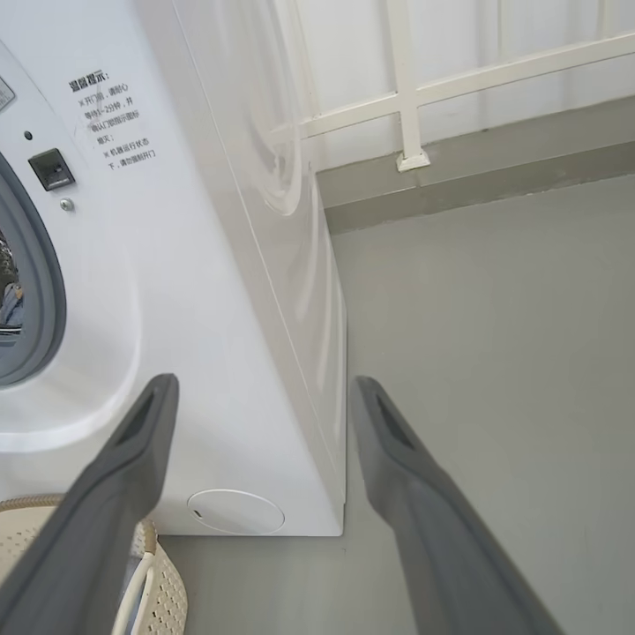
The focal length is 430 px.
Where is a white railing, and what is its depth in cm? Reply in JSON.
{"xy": [410, 96], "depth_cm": 88.1}
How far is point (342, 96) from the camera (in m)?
0.914
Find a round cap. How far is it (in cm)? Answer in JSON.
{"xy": [234, 511], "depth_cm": 45.0}
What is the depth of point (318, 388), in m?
0.433
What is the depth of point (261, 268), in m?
0.301
